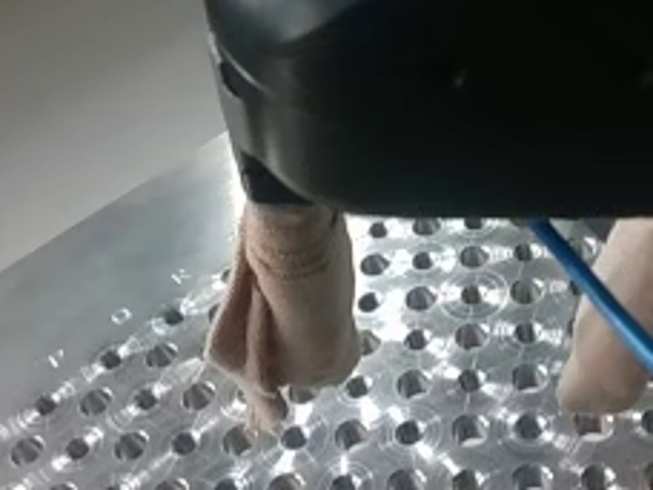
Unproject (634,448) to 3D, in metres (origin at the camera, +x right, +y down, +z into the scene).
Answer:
(0.068, 0.045, 0.184)

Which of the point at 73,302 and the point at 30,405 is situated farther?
the point at 73,302

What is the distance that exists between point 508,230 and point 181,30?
1.741m

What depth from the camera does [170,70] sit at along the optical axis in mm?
1788

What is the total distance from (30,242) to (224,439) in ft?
4.448

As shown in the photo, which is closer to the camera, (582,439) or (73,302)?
(582,439)

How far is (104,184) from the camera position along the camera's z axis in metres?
1.561

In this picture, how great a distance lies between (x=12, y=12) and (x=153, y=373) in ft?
6.922

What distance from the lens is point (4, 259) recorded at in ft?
4.836

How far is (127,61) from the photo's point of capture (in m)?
1.854

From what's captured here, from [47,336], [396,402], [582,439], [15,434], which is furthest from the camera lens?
[47,336]

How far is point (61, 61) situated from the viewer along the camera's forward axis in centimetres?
192.2

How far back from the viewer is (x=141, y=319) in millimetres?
255

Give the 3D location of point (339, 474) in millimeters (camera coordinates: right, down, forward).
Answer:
(3, 53, 200)

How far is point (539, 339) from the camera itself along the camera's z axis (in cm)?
21.3

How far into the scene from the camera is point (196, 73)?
5.770 ft

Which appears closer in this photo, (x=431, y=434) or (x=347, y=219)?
(x=431, y=434)

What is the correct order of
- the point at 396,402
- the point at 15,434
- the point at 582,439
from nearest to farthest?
1. the point at 582,439
2. the point at 396,402
3. the point at 15,434

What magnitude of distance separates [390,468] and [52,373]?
10.4 centimetres

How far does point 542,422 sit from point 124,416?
0.108 meters

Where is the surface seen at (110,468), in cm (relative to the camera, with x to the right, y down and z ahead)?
(-5.3, 5.5, 21.9)

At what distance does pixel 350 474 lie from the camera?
19.9 cm
